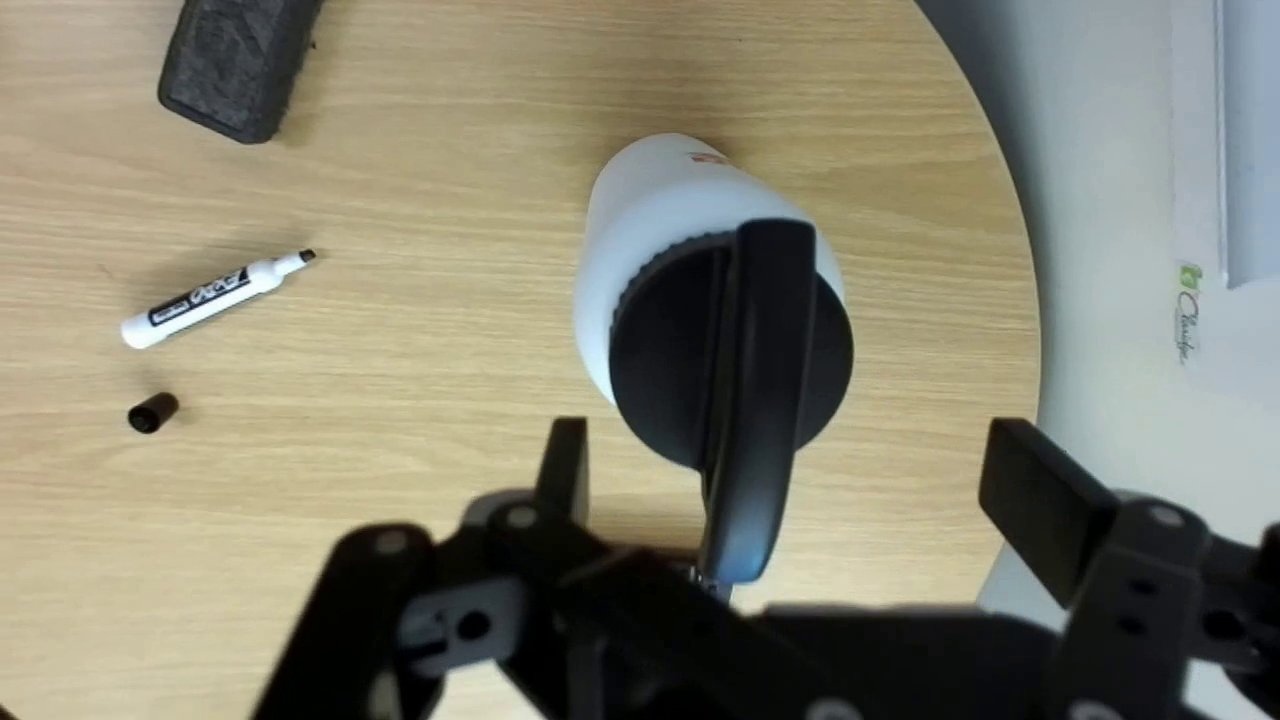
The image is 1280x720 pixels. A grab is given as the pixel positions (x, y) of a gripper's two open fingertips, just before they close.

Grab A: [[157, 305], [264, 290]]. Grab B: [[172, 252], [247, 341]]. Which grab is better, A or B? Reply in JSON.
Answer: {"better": "B", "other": "too_narrow"}

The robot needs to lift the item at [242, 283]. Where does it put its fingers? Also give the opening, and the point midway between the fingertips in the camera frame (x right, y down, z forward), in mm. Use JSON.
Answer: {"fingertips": [[206, 261], [246, 319]], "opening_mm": 38, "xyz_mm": [-242, -41, 424]}

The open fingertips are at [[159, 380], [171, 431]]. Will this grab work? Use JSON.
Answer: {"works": true}

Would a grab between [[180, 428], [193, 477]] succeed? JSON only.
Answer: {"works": false, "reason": "misses"}

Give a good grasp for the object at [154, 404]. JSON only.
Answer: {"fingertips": [[136, 383], [186, 430]]}

